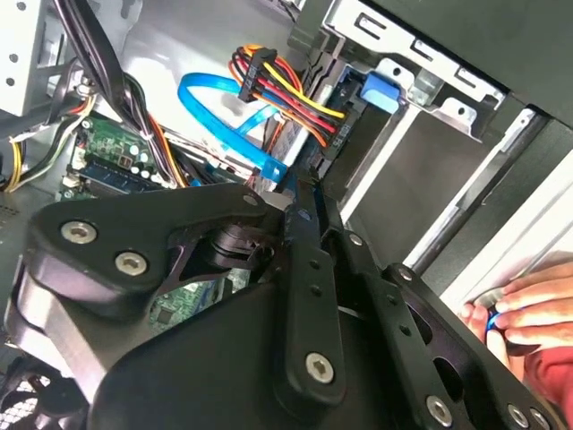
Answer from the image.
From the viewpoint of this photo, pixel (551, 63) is 13.8 cm away.
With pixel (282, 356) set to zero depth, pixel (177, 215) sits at 2.5 cm.
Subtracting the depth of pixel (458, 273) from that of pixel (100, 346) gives -12.1 cm.
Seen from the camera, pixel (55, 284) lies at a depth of 6.4 cm.
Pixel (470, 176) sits 17.2 cm from the camera.
